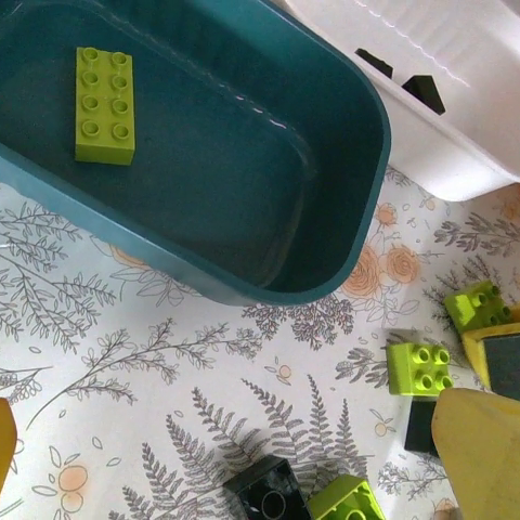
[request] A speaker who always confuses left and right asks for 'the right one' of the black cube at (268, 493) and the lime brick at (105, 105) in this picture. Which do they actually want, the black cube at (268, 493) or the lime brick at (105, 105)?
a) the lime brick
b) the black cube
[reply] a
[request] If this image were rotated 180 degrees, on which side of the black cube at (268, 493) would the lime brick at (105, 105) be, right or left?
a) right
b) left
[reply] a
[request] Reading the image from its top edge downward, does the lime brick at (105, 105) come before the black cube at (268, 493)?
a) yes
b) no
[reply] a
